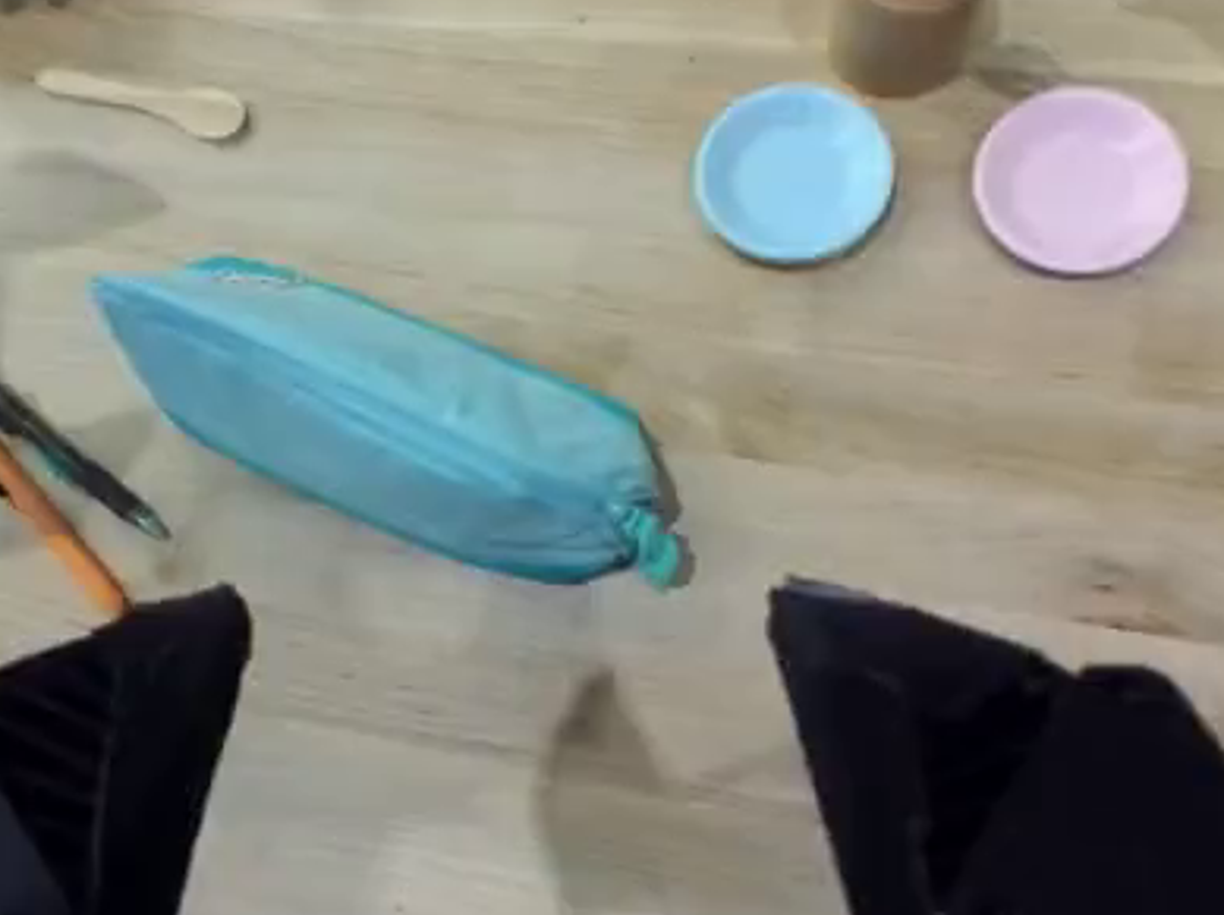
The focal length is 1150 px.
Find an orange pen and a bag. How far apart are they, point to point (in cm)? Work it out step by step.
Orange pen: pixel (1, 470), depth ≈ 51.0 cm
Bag: pixel (385, 416), depth ≈ 39.4 cm
Gap across the image ≈ 18.2 cm
Depth gap = 51.0 - 39.4 = 11.6 cm
Distance = √(gap across the image² + depth gap²) = √(18.2² + 11.6²) = 21.6 cm
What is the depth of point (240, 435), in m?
0.456
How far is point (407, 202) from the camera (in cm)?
51.2
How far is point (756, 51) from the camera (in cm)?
49.9
